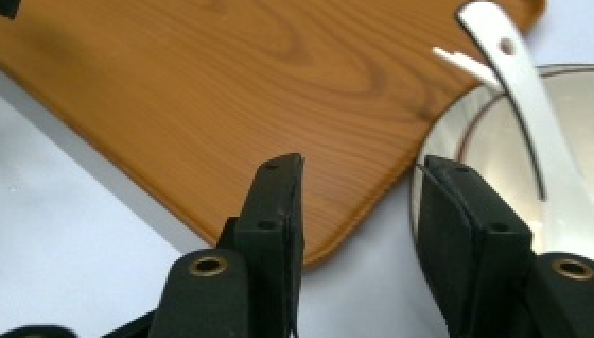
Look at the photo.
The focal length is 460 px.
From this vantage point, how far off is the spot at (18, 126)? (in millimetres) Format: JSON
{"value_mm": 248}
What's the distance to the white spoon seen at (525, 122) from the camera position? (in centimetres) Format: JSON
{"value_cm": 14.4}
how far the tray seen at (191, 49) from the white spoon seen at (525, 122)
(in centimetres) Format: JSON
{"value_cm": 19.8}
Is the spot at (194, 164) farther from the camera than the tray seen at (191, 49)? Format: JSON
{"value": false}
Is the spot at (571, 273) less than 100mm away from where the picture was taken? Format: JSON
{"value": true}
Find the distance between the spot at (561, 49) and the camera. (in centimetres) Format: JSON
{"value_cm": 27.0}
